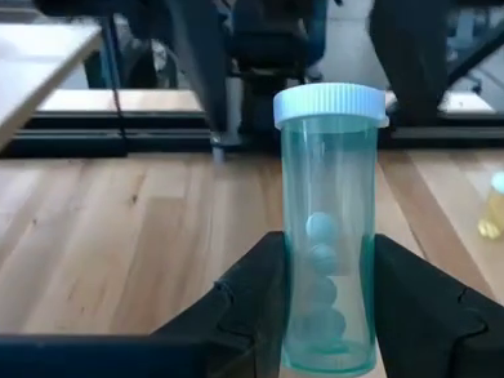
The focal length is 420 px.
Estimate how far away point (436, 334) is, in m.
0.066
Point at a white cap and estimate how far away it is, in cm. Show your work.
Pixel: (313, 99)
Endpoints: (273, 105), (384, 104)
Apparent span = √((384 - 273)² + (105 - 104)²) = 111 px
Actual span ≈ 2.7 cm
Distance = focal length · actual span / apparent span = 420 · 2.7 / 111 = 10.2 cm
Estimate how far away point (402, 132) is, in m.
0.524
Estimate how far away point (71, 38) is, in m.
0.362
